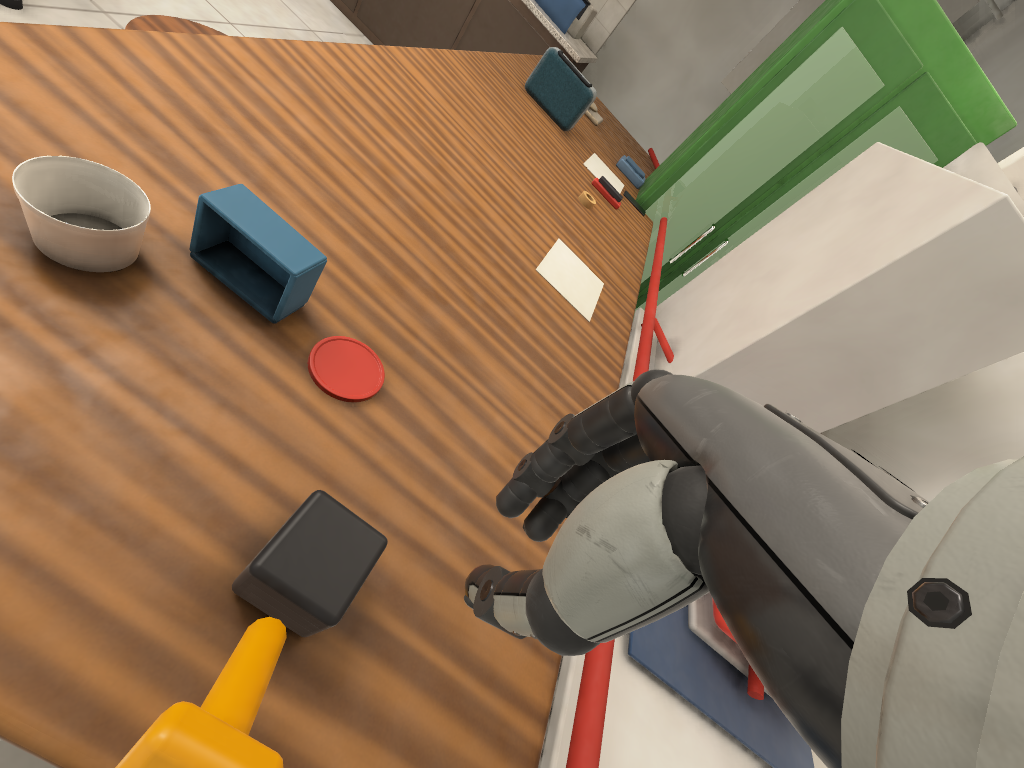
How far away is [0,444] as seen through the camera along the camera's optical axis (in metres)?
0.353

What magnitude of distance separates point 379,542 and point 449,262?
62.0 cm

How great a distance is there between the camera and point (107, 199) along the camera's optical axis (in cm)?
47.8

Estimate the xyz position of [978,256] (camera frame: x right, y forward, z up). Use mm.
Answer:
(925, 838, 253)

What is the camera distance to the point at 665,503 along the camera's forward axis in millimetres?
73

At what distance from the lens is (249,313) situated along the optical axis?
54.9 centimetres

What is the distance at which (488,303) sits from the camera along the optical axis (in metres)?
0.892

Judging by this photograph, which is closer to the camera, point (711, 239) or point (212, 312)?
point (212, 312)

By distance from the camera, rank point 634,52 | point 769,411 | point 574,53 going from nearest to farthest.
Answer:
point 769,411 → point 574,53 → point 634,52

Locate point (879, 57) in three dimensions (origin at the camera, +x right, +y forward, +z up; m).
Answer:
(1.379, 1.586, 1.225)

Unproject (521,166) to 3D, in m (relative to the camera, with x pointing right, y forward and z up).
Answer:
(0.032, 1.412, 0.727)

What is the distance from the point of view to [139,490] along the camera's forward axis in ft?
1.288

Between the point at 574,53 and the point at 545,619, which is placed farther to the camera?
the point at 574,53

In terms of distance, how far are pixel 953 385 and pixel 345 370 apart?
1762 mm

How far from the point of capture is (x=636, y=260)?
1.663 meters

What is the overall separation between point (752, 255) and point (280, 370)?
1.484 metres

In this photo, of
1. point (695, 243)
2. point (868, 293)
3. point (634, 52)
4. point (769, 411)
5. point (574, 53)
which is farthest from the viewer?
point (634, 52)

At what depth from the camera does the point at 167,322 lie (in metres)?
0.482

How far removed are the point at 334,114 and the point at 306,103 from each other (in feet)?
0.187

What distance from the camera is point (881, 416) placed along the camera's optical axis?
4.689 feet

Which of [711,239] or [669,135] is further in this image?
[669,135]

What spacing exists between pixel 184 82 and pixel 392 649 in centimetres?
89.8

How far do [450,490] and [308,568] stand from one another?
9.91 inches
